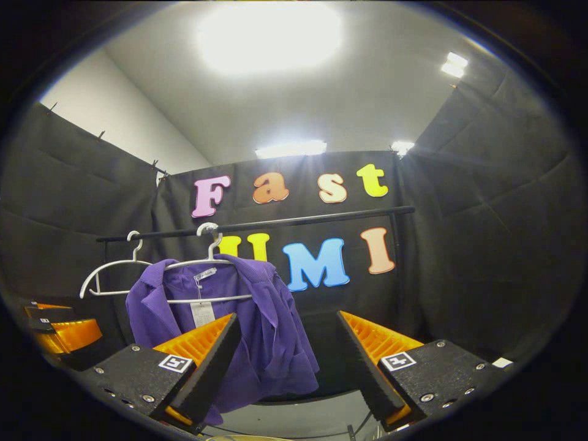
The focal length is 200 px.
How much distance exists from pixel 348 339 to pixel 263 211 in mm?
1086

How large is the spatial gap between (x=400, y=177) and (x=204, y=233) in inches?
48.61

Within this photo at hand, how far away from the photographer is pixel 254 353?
0.385 meters

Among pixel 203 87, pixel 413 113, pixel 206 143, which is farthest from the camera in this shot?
pixel 206 143

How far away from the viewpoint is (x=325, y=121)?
8.026ft

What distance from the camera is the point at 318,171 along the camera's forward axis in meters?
1.280

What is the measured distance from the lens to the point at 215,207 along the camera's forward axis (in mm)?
1189

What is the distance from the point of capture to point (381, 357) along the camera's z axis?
0.247 ft

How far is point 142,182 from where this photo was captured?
3.660ft

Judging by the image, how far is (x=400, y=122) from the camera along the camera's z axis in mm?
2343

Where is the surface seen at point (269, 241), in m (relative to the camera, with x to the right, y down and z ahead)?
(-0.135, 0.130, 1.085)

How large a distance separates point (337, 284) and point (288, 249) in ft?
1.116

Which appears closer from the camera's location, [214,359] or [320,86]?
[214,359]

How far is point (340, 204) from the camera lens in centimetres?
115.7

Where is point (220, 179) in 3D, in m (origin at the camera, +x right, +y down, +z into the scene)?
(-0.510, -0.331, 1.277)

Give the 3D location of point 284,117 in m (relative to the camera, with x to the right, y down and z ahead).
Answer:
(-0.118, -1.605, 2.340)

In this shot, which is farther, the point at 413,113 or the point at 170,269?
the point at 413,113

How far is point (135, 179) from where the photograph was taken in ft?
3.405

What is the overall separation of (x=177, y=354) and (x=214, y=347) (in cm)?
2.6

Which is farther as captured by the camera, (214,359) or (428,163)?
(428,163)

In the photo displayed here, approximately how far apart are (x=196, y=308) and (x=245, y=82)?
242.0cm

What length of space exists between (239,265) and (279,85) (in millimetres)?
2343

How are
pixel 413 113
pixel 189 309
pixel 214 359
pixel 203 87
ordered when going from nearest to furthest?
pixel 214 359
pixel 189 309
pixel 203 87
pixel 413 113
